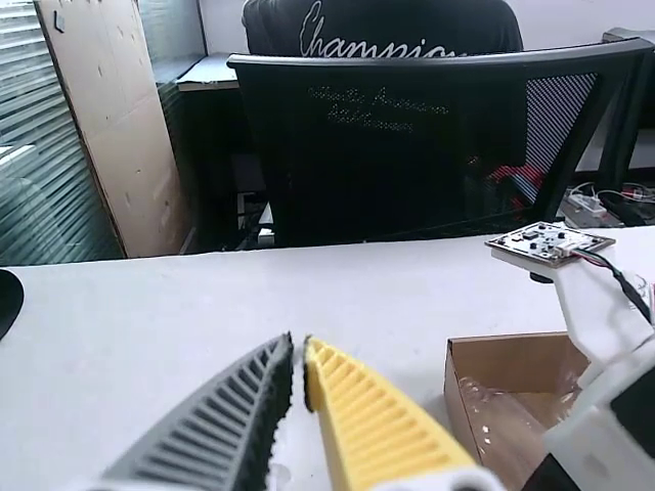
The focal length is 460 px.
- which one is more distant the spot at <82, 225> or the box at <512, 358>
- The spot at <82, 225>
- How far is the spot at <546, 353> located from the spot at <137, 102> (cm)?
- 144.4cm
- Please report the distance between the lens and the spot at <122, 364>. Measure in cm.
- 40.1cm
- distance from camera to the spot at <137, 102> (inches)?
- 56.9in
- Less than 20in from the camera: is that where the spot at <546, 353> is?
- Yes
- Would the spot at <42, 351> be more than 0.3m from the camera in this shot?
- Yes
